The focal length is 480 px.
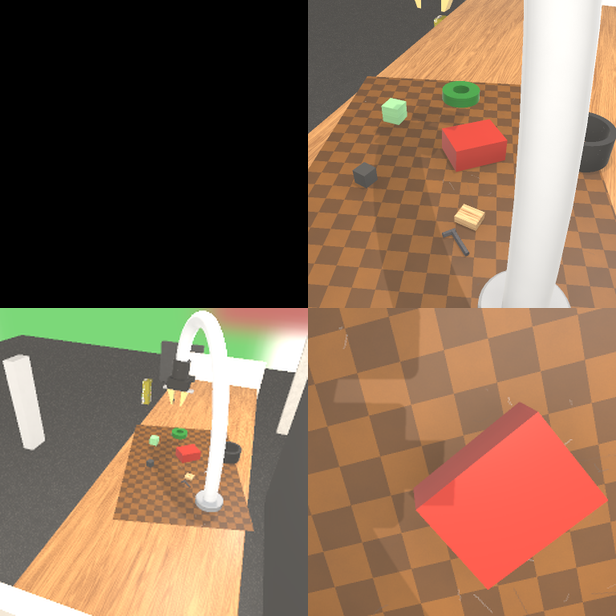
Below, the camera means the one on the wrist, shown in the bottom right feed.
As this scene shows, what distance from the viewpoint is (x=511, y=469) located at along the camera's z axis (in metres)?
0.25

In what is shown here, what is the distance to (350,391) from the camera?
0.876 feet

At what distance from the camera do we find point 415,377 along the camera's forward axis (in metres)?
0.27

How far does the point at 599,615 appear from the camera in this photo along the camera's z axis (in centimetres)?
32.6

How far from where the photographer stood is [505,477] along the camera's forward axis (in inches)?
9.97

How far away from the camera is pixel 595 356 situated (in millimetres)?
281

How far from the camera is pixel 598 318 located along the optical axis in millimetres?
276

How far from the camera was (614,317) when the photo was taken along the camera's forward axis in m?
0.28
